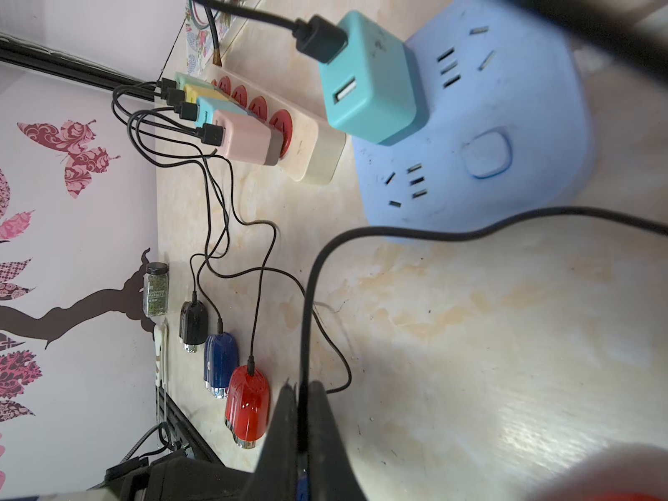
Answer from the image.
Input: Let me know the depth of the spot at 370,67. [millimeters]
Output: around 112 mm
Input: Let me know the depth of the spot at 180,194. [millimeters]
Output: around 524 mm
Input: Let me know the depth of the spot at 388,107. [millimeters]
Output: around 120 mm
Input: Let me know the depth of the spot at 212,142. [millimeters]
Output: around 191 mm
